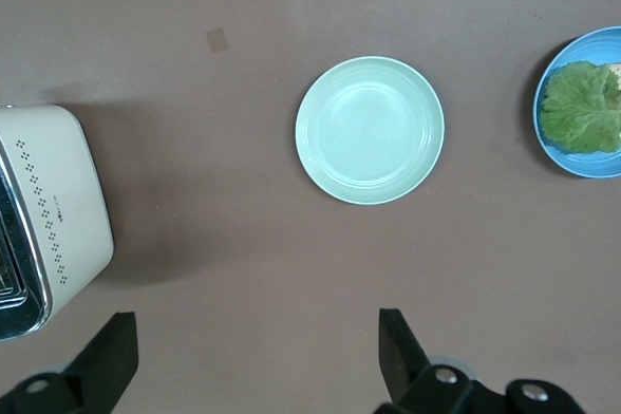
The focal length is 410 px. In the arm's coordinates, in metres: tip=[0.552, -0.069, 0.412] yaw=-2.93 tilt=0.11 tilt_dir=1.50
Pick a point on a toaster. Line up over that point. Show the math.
Toaster: pixel (27, 233)
Going straight down, the gripper lands at: (288, 151)
Offset right in the picture ≈ -0.264 m
Offset up in the picture ≈ -0.052 m
Picture right, in the arm's axes = (cos(yaw), sin(yaw)) = (cos(-2.93), sin(-2.93)) = (-0.978, -0.210)
Picture up, in the arm's axes = (-sin(yaw), cos(yaw)) = (0.210, -0.978)
Move = offset right × picture right + offset up × picture up = -0.264 × (-0.978, -0.210) + (-0.052) × (0.210, -0.978) = (0.247, 0.106) m
Goal = tip + move = (0.552, -0.069) + (0.247, 0.106) = (0.799, 0.037) m
Length of the move = √(0.247² + 0.106²) = 0.269 m
Lined up before moving (within 0.02 m)? 0.269 ≥ 0.02, so no
